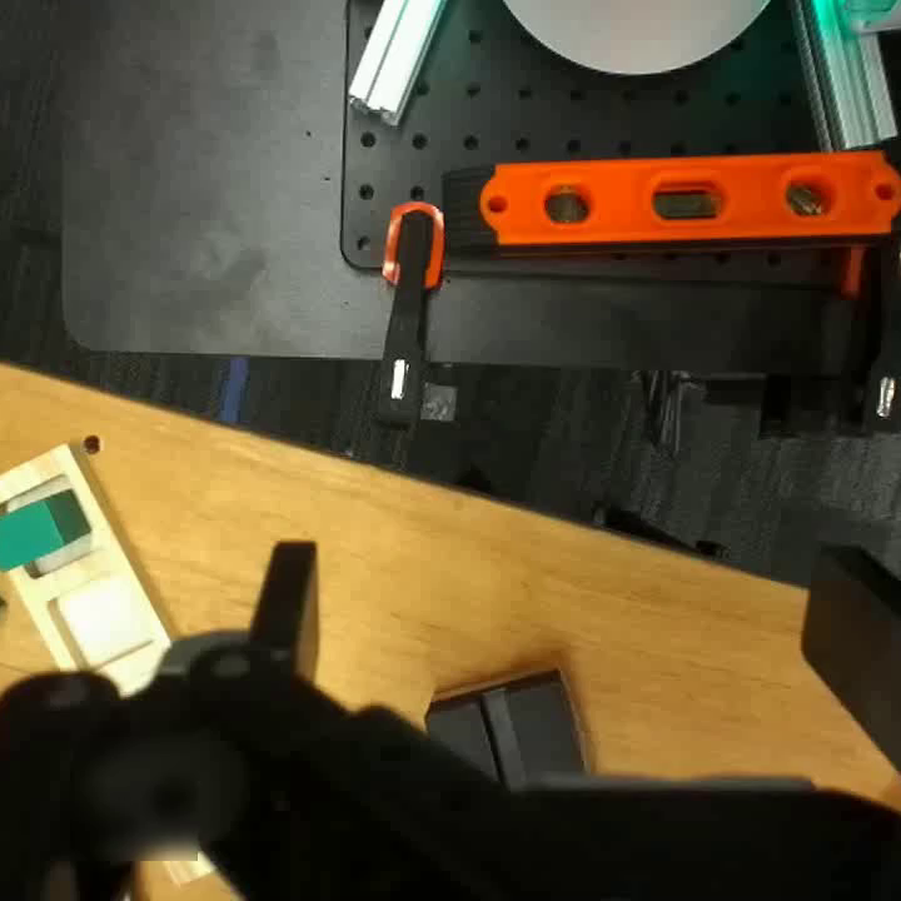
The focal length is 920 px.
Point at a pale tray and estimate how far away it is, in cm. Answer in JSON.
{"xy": [103, 620], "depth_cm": 44.8}
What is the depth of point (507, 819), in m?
0.080
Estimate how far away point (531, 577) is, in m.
0.443
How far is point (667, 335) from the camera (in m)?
0.437
